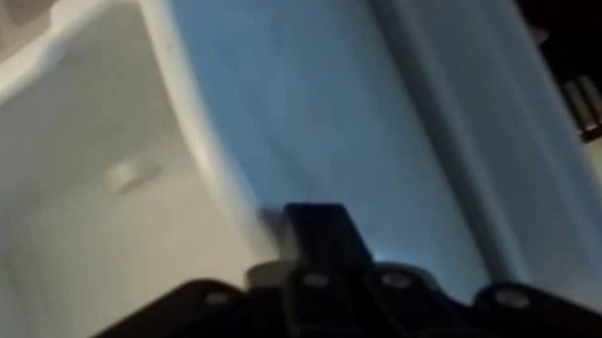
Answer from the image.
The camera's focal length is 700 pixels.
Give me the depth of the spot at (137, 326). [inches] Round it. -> 4 in
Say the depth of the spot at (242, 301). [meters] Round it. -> 0.12 m
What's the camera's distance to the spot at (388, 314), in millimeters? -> 121 mm
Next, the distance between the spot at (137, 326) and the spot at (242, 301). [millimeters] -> 20 mm
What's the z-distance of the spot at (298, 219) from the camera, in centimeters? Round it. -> 16 cm
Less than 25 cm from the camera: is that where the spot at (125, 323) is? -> Yes
